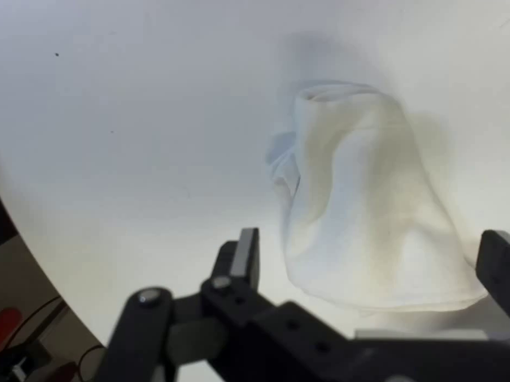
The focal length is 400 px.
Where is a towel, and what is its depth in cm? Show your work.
Pixel: (375, 255)
Edge pixels: (298, 92), (399, 310)
Size in the image = √((399 - 298)² + (310 - 92)²) = 240 px
Real size ≈ 17.1 cm
Depth = focal length · real size / size in the image = 400 · 17.1 / 240 = 28.5 cm
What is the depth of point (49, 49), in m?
0.273
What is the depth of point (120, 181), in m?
0.302
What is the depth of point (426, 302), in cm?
28.8
